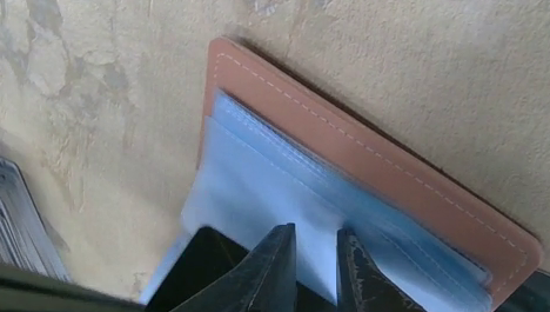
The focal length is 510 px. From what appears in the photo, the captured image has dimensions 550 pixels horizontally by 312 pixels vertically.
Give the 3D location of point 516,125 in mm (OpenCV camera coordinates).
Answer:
(53, -7, 105)

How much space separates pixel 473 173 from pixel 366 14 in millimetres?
46

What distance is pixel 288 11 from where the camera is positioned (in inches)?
5.26

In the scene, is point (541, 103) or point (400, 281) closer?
point (541, 103)

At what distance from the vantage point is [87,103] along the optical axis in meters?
0.228

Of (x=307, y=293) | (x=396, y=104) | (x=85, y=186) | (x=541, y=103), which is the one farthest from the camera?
(x=85, y=186)

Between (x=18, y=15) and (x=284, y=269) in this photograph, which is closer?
(x=284, y=269)

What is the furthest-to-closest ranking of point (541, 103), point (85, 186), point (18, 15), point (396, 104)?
1. point (85, 186)
2. point (18, 15)
3. point (396, 104)
4. point (541, 103)

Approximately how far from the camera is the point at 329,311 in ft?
0.532

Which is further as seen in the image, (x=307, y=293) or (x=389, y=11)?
(x=307, y=293)

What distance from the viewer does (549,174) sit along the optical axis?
0.345 ft

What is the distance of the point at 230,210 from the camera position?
6.50 inches

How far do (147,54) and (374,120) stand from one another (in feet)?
0.300

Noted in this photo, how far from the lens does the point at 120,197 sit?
0.812 ft

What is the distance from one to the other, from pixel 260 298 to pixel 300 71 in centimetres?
6.9

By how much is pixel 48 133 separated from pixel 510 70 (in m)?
0.231

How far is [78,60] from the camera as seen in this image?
21.6cm

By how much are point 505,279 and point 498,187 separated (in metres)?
0.024

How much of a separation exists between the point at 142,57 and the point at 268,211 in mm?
74

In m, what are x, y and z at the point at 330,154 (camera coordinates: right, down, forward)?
(0.016, 0.000, 0.137)

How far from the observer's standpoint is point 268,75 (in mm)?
141

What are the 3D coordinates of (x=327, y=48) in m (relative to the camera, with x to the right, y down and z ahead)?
(0.014, -0.028, 0.131)

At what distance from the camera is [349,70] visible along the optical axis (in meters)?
0.129
